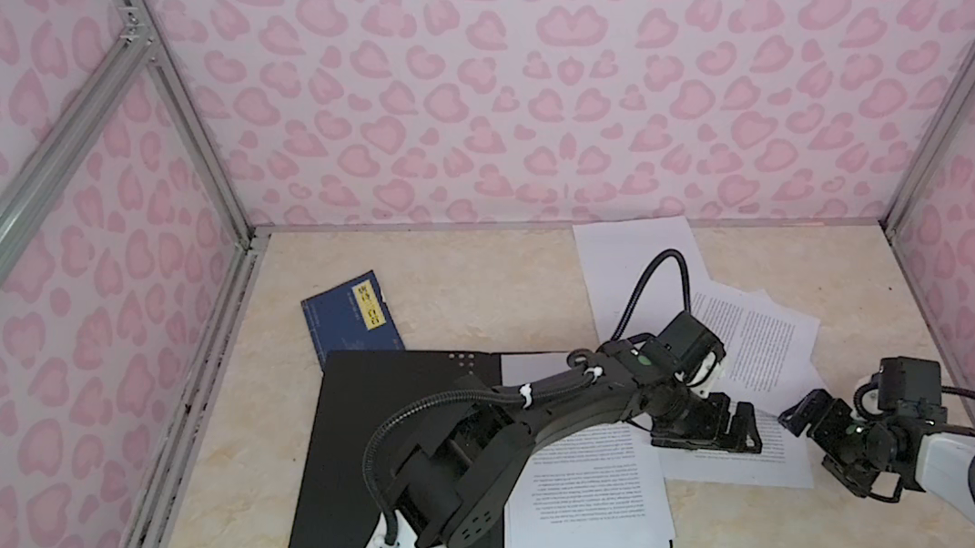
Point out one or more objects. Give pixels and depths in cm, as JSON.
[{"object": "red folder black inside", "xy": [357, 378], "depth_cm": 104.2}]
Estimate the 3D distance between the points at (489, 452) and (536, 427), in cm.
5.2
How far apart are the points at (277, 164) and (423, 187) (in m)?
0.249
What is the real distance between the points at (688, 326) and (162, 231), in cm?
79.8
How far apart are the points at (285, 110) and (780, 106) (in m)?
0.786
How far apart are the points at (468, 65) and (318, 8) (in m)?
0.224
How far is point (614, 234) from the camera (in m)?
1.216
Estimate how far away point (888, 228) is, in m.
1.243
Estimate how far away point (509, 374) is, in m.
1.028
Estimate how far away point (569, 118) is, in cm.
110.2
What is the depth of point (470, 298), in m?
1.131
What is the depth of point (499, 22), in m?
0.980
